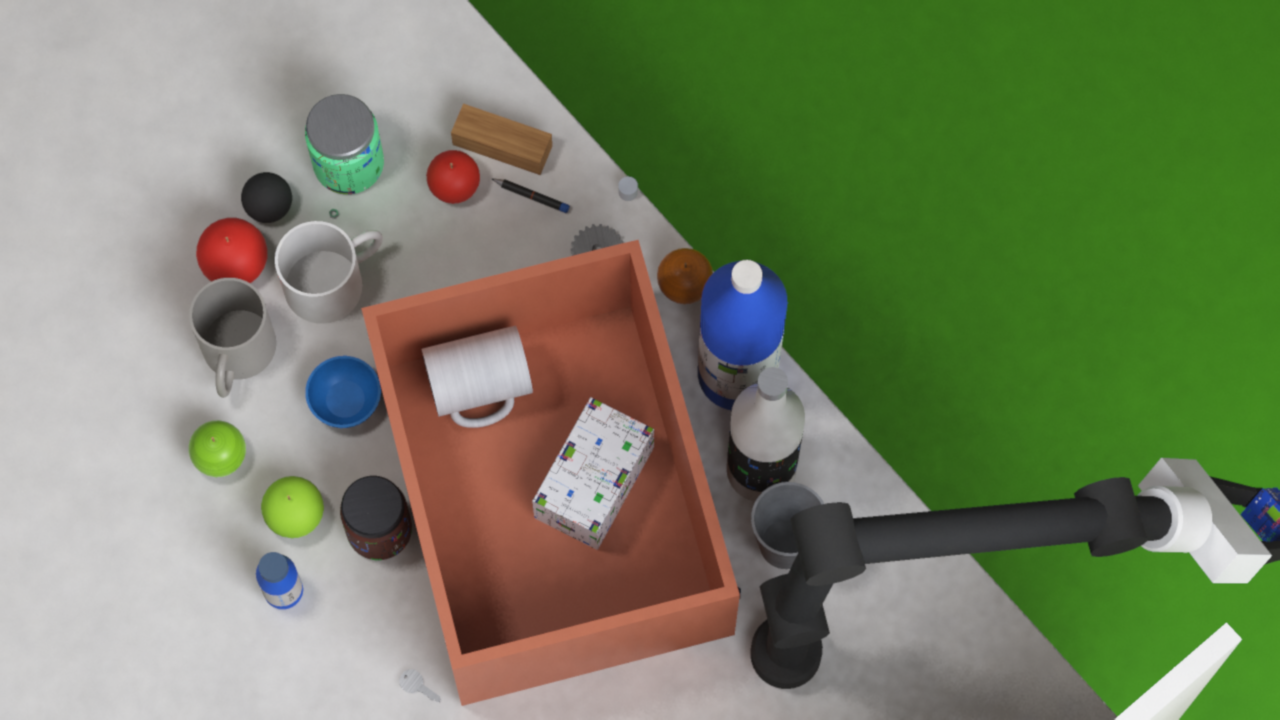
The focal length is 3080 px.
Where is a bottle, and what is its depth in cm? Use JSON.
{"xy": [764, 435], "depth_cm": 313.4}
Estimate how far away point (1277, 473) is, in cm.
399.3
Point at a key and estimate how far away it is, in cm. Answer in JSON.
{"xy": [416, 684], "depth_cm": 326.0}
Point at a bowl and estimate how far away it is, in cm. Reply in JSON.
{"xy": [343, 391], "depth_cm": 336.5}
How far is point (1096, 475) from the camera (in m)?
3.992
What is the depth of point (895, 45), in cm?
418.8
